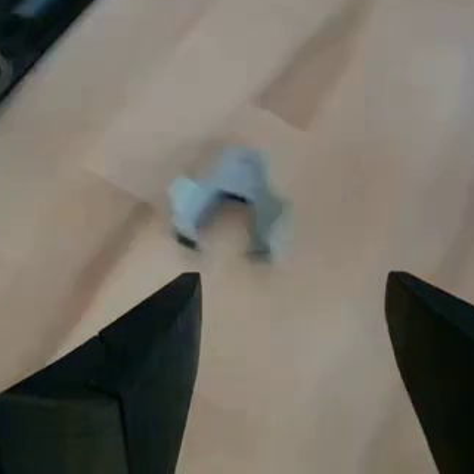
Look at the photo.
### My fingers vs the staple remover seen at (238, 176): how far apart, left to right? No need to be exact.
Left 2 cm

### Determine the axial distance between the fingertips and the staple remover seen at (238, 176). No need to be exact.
10 cm

